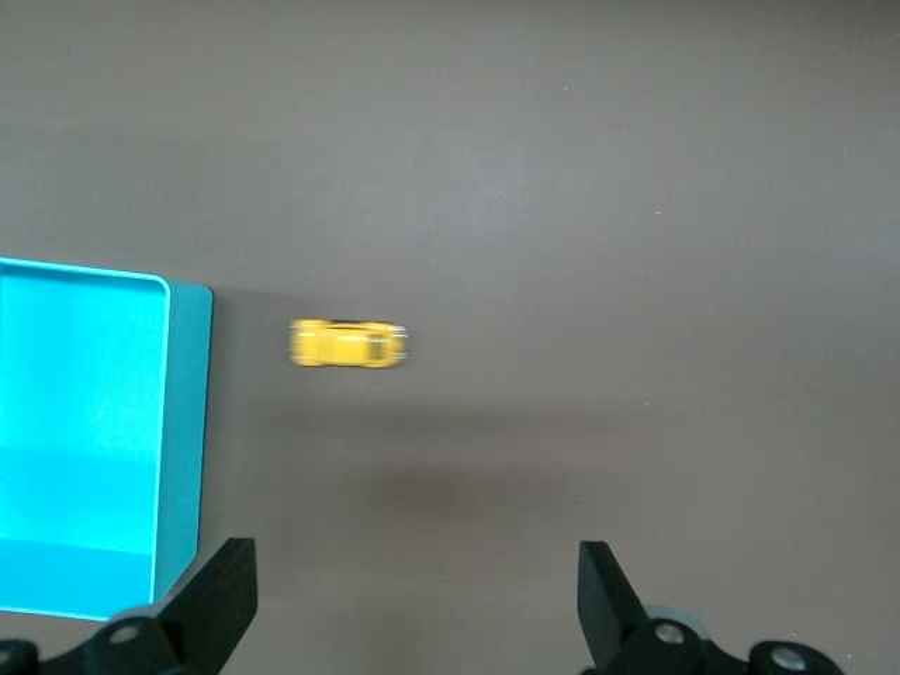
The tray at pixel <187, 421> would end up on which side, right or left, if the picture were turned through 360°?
left
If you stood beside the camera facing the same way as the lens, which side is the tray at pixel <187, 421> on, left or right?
left
